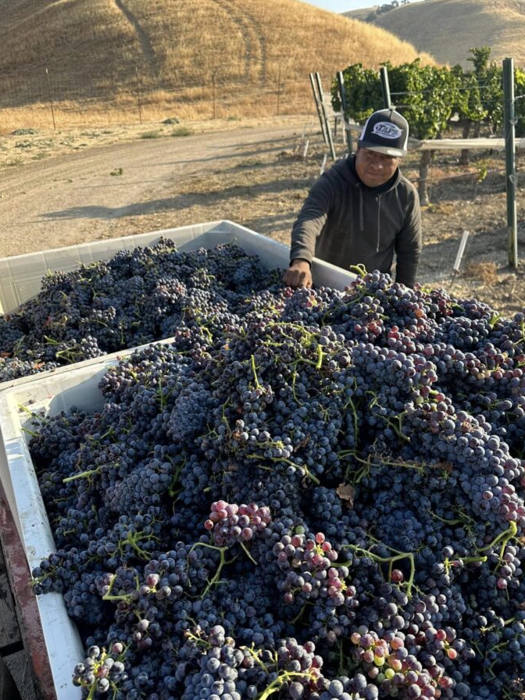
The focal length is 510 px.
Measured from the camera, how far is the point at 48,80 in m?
32.9

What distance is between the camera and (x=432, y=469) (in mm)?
1397

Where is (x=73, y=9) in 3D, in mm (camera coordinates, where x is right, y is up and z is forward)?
(-16419, 29616, 44863)

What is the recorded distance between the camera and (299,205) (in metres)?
10.4

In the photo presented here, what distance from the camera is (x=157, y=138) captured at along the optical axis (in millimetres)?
21353

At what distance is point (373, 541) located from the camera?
1312mm

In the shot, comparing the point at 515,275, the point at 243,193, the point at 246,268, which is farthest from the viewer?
the point at 243,193

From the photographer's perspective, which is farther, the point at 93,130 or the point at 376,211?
the point at 93,130

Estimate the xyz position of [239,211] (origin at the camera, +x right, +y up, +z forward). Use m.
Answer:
(-0.46, 2.80, 10.37)

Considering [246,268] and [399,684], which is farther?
[246,268]

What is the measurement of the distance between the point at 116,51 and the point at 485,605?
45.7m

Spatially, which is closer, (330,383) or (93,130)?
(330,383)

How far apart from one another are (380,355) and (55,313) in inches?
87.1

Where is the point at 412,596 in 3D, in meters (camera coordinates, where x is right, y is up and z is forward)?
(0.36, -0.59, 1.23)

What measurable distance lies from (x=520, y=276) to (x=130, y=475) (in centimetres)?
663

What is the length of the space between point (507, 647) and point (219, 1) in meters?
57.8

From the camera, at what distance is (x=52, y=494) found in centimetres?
181

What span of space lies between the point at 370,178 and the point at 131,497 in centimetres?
274

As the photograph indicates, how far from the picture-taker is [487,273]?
6.75 m

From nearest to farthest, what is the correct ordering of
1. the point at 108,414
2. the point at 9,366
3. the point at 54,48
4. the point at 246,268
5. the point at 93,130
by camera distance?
the point at 108,414 < the point at 9,366 < the point at 246,268 < the point at 93,130 < the point at 54,48

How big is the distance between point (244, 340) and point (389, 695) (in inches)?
41.2

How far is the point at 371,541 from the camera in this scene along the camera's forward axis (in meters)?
1.31

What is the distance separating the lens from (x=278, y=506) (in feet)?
4.43
